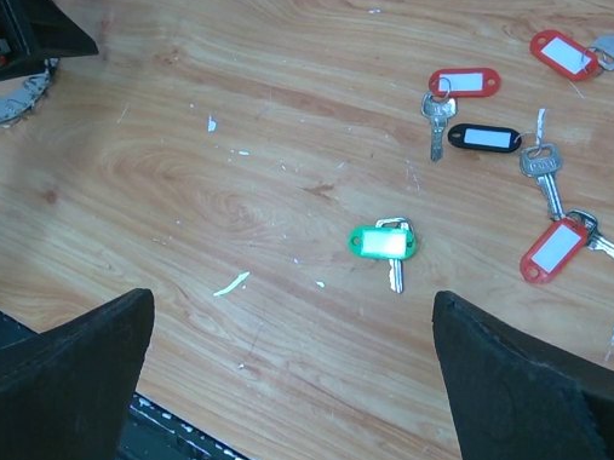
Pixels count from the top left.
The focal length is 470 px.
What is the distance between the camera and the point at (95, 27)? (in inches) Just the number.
18.2
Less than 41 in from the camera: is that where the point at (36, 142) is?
Yes
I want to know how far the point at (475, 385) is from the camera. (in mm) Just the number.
112
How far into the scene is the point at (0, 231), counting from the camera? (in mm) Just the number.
451
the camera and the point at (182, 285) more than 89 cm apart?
No
